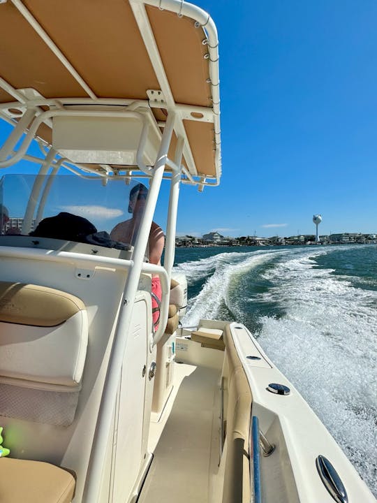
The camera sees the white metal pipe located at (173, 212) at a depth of 260.7 centimetres.
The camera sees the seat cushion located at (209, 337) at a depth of 442.5 centimetres.
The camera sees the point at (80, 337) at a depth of 169.0 centimetres.
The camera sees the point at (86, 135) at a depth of 253.0 centimetres.
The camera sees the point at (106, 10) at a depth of 177.2 centimetres.
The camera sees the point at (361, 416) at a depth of 409.5 centimetres.
